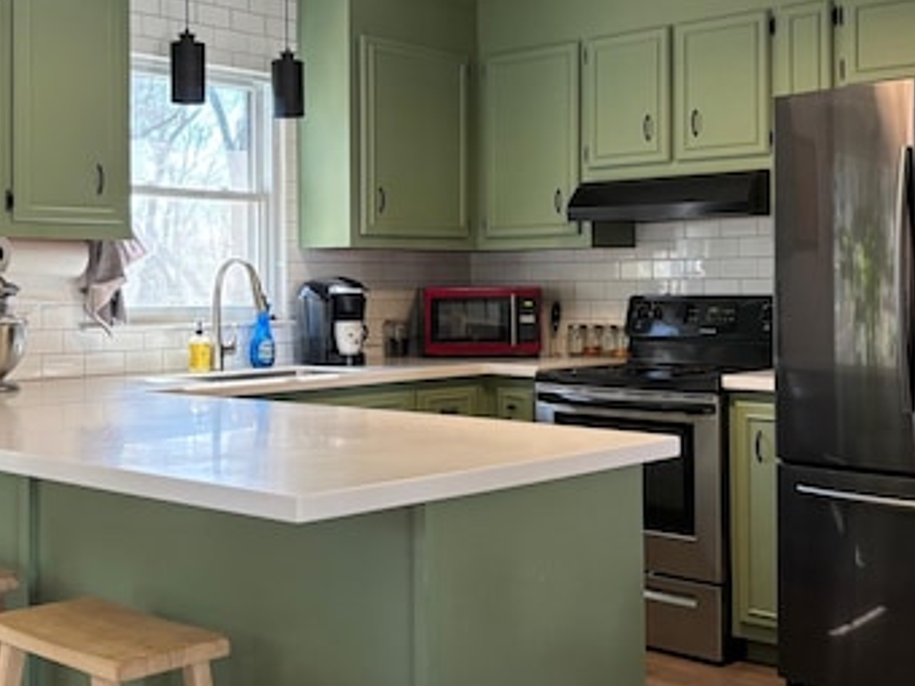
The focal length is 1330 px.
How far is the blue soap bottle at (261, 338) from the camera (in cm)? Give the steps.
Edge pixels: (262, 308), (261, 368)
Actual size: about 21.5 cm
Size in pixels = sqrt((262 - 261)^2 + (368 - 308)^2) = 60 px
Depth = focal length * actual size / size in pixels = 1330 * 21.5 / 60 = 476.6 cm
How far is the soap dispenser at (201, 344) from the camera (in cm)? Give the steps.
Edge pixels: (200, 322), (201, 373)
Actual size: about 17.7 cm
Size in pixels = sqrt((201 - 200)^2 + (373 - 322)^2) = 51 px
Depth = focal length * actual size / size in pixels = 1330 * 17.7 / 51 = 461.6 cm
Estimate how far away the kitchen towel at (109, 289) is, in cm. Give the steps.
Edge pixels: (132, 238), (106, 332)
Actual size: about 32.0 cm
Size in pixels = sqrt((132 - 106)^2 + (332 - 238)^2) = 98 px
Depth = focal length * actual size / size in pixels = 1330 * 32.0 / 98 = 434.3 cm
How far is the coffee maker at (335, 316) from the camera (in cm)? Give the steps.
Edge pixels: (331, 278), (331, 365)
Actual size: about 32.2 cm
Size in pixels = 365 - 278 = 87 px
Depth = focal length * actual size / size in pixels = 1330 * 32.2 / 87 = 492.3 cm
